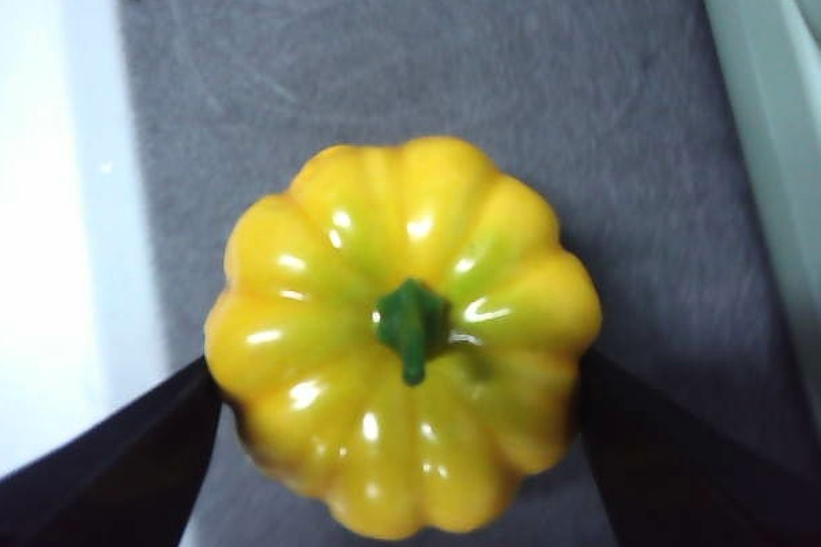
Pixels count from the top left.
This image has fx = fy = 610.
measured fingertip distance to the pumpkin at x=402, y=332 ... 31mm.
